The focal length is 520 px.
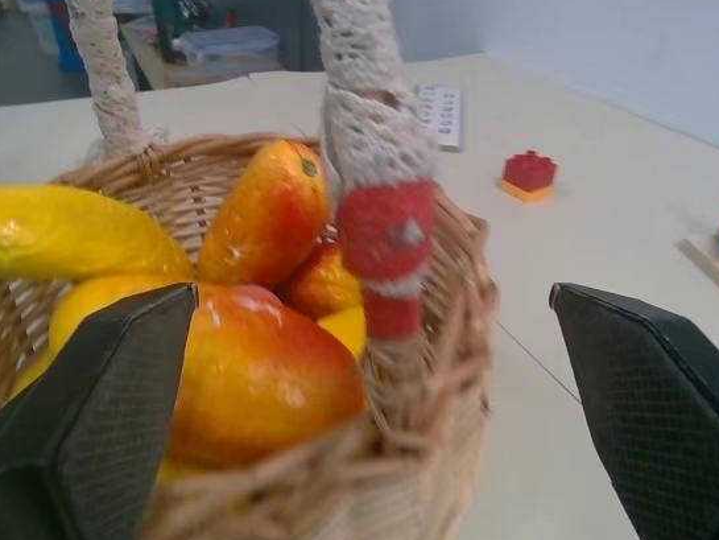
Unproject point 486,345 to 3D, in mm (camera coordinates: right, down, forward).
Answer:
(38, 23, 159)

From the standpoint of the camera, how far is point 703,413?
0.205 feet

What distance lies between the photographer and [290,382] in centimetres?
16.1

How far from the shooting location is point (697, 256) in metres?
0.40

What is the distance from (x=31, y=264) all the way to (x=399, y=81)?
147 mm

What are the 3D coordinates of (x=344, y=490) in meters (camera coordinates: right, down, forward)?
(-0.003, 0.049, 0.117)

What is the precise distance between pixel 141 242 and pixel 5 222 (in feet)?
0.16

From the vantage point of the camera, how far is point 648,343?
0.07 metres

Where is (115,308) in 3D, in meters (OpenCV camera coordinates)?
(-0.038, 0.006, 0.079)

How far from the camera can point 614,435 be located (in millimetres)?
81

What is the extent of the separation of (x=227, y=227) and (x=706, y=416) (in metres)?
0.20

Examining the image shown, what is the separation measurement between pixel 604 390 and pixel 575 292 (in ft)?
0.06

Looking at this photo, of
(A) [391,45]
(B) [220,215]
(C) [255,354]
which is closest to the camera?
(A) [391,45]

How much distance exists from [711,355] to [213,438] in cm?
12.9

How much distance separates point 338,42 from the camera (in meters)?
0.10

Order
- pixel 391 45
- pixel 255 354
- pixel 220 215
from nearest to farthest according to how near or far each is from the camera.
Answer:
pixel 391 45 < pixel 255 354 < pixel 220 215

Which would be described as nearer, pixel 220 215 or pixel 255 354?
pixel 255 354

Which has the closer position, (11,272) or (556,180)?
(11,272)

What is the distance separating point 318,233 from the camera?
0.24m

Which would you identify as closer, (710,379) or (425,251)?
(710,379)

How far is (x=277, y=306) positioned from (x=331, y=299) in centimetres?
4.3

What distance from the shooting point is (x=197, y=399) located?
155mm

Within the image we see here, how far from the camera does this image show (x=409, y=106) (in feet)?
0.33
